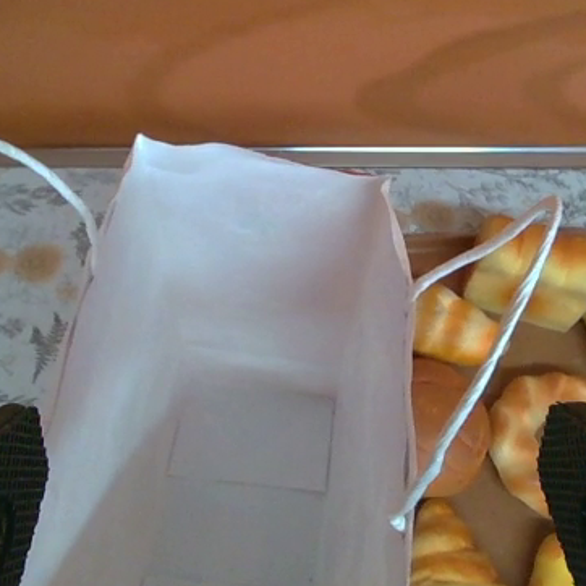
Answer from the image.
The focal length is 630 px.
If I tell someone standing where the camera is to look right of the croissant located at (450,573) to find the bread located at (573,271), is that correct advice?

yes

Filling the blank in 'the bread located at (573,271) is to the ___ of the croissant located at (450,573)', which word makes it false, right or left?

left

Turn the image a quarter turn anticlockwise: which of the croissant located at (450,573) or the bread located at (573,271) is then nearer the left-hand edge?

the bread

